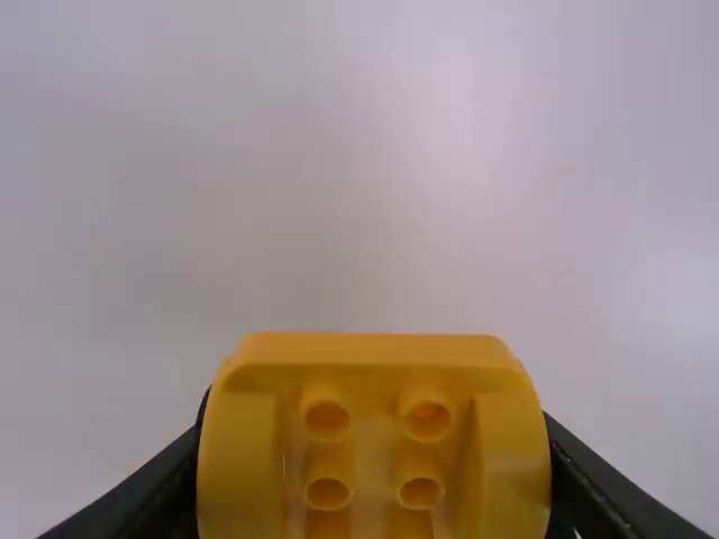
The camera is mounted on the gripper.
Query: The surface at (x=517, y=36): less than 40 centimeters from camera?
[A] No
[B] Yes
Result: B
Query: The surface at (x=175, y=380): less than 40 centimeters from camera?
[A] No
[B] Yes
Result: B
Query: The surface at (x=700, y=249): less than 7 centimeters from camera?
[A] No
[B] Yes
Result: A
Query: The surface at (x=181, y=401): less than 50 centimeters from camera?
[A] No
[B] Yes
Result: B
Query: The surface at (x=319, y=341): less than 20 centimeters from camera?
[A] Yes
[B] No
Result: A
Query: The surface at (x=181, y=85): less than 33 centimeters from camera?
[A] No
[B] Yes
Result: B
